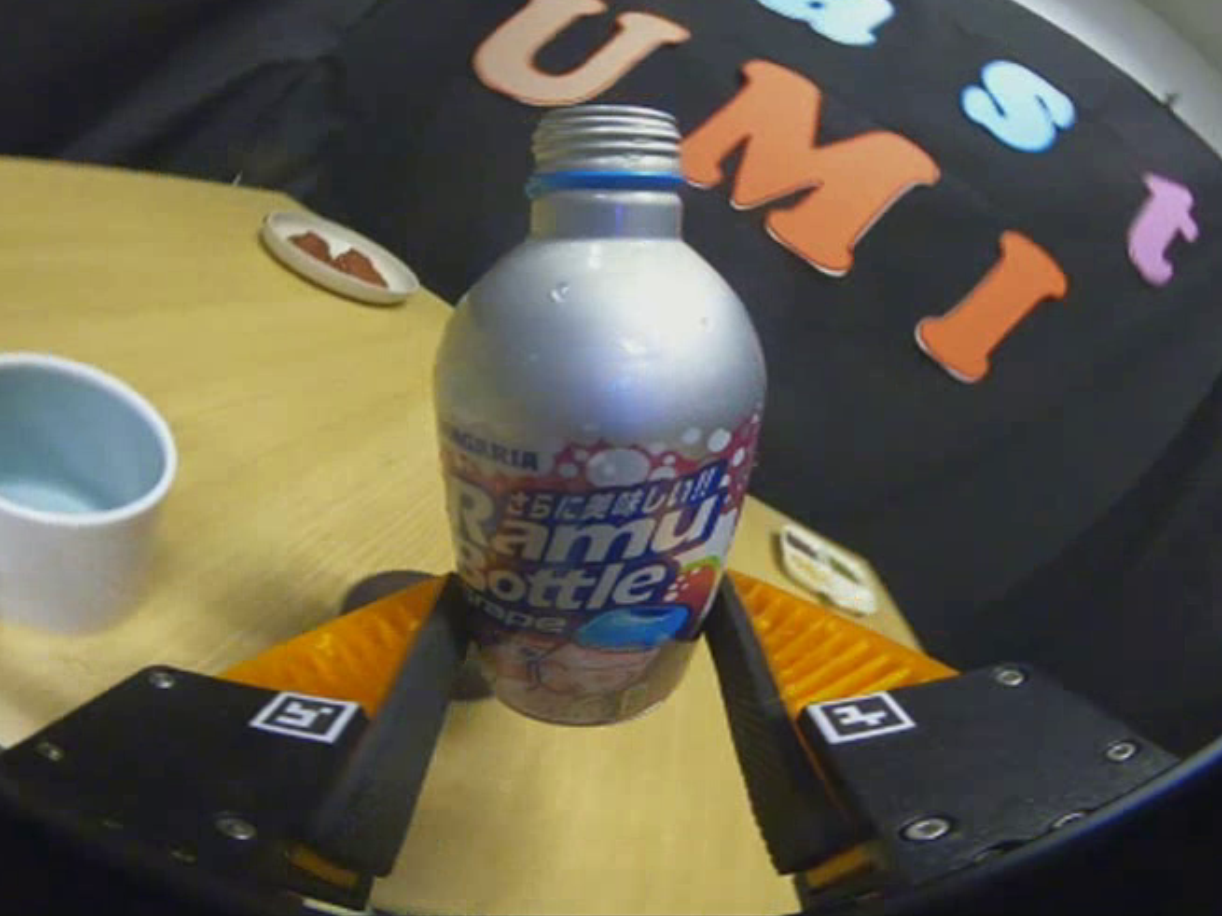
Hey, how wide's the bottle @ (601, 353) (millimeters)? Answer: Roughly 56 millimeters.
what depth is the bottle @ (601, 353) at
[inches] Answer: I'd estimate 3.6 inches.
